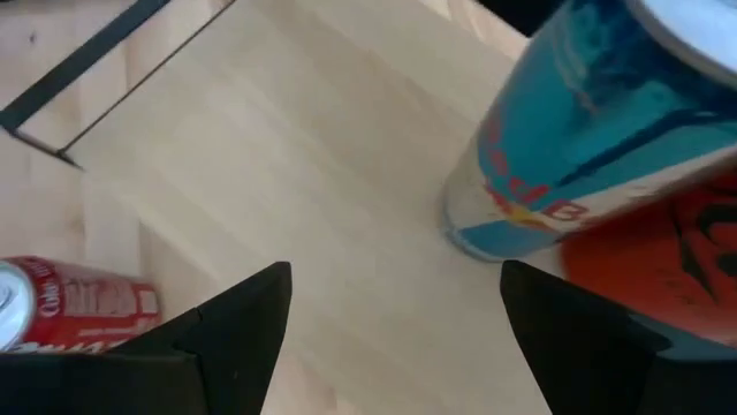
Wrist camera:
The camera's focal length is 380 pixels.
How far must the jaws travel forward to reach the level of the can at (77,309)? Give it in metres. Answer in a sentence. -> The gripper's remaining advance to be level with the can at (77,309) is 0.085 metres.
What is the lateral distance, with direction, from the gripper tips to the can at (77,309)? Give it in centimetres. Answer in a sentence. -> Seen from the wrist camera, the can at (77,309) is offset from the fingertips by 17.9 centimetres to the left.
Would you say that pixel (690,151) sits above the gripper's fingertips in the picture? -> Yes.
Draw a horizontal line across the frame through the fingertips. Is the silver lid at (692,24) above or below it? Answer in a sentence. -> In the frame, the silver lid at (692,24) is above the fingertips.
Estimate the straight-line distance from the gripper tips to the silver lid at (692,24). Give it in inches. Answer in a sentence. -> The straight-line distance between the gripper tips and the silver lid at (692,24) is 3.2 inches.
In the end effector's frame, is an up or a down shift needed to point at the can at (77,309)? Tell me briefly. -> Go down.
